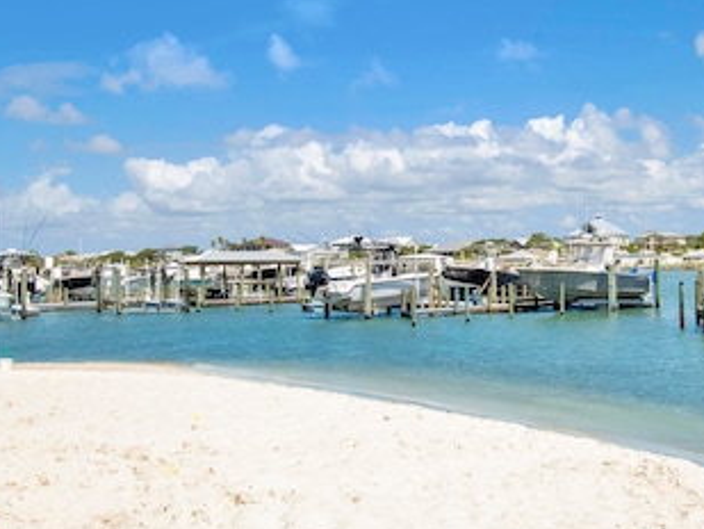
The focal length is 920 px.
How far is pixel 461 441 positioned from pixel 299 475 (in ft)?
10.5

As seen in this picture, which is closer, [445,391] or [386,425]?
[386,425]

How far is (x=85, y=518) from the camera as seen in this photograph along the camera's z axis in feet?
28.5

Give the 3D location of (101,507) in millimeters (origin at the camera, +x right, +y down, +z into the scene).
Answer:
(-2372, 2324, 9070)

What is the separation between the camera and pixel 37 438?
41.2ft

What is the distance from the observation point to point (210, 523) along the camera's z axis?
335 inches

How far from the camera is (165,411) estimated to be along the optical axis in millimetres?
15704

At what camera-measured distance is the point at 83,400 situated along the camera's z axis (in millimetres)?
17085

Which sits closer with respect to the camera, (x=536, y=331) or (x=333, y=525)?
(x=333, y=525)

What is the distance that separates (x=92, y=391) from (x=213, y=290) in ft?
188

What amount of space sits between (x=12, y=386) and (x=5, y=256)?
64.1m

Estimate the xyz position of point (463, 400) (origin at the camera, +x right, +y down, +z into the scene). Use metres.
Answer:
(2.70, 3.27, 21.88)

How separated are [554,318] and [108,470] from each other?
43.1 m

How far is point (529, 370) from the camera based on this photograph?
94.0 ft

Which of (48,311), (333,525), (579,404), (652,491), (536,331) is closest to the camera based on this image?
(333,525)

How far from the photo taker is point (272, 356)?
35.5 m

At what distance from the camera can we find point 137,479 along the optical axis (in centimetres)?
1022

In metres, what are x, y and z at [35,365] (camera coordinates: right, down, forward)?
(-10.21, 3.31, 31.06)

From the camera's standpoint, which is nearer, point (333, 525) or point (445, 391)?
point (333, 525)

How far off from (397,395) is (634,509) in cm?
1409

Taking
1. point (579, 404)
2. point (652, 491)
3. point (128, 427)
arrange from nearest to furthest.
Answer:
point (652, 491)
point (128, 427)
point (579, 404)

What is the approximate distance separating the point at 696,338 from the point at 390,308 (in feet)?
72.4

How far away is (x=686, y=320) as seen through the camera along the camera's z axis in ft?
154
